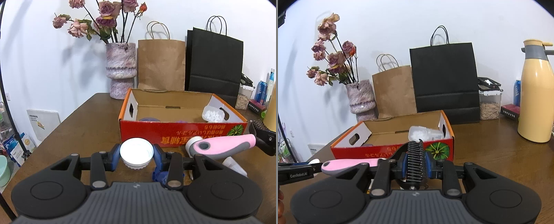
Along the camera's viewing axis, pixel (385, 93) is 57.8cm out.
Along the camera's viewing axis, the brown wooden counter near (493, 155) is 28.1cm out.
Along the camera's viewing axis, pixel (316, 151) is 93.8cm out.
